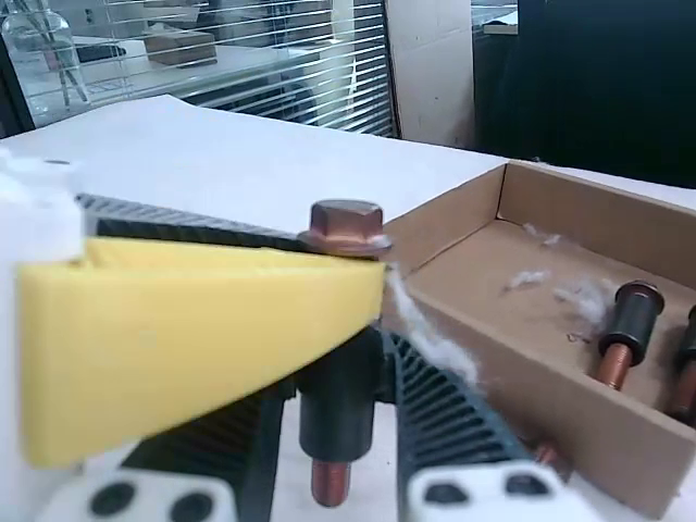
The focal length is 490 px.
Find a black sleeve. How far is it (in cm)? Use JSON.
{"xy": [338, 408], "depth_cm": 11.9}
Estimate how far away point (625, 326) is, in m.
0.224
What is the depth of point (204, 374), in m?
0.075
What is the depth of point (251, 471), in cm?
8.4
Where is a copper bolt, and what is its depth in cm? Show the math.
Location: (346, 227)
Edges: (309, 224), (383, 231)
Span in pixels = sqrt((383 - 309)^2 + (231 - 224)^2) = 74 px
Real span: about 1.8 cm
Distance from the camera = focal length * real span / span in pixels = 490 * 1.8 / 74 = 11.9 cm
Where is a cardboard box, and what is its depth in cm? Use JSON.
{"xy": [457, 218], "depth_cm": 31.9}
